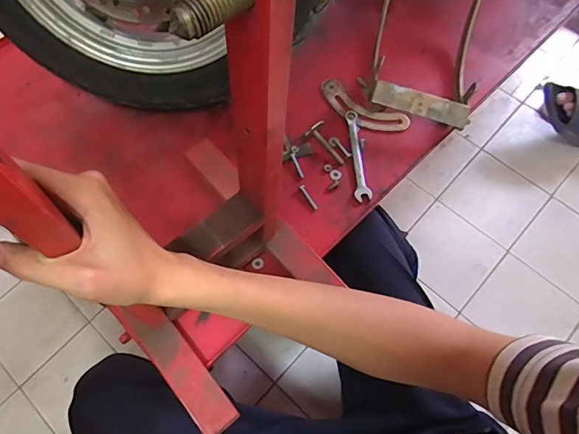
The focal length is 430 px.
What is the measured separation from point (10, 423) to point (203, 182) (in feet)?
2.541

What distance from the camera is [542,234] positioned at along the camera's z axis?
3.794 ft

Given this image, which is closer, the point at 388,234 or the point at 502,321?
the point at 388,234

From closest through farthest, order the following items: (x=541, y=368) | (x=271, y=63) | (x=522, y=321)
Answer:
(x=271, y=63) < (x=541, y=368) < (x=522, y=321)

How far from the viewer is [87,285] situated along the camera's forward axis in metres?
0.231

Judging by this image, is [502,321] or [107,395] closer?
[107,395]

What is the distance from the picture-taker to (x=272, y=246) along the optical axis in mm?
504

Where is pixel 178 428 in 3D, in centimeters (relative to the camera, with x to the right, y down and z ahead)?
(-13.4, 25.5, 49.7)

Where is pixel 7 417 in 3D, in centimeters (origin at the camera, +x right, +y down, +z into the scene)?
(-62.2, 44.3, 86.9)

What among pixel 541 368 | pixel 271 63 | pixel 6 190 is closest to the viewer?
pixel 6 190

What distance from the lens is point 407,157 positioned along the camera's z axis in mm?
610

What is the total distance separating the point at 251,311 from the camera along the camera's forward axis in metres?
0.312

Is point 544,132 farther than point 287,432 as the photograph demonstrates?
Yes

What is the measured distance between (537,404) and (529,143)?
3.770 feet

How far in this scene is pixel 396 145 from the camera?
2.016ft

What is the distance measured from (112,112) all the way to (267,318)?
1.450ft

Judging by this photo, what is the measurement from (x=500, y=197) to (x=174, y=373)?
101.8 centimetres

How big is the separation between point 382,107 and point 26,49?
471 millimetres

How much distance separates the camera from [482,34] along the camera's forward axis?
706mm

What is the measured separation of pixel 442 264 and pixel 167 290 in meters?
0.921

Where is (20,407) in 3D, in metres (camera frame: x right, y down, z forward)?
(-0.595, 0.423, 0.876)

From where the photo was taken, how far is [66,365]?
90.7 cm

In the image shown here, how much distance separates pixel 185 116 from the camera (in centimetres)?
60.6
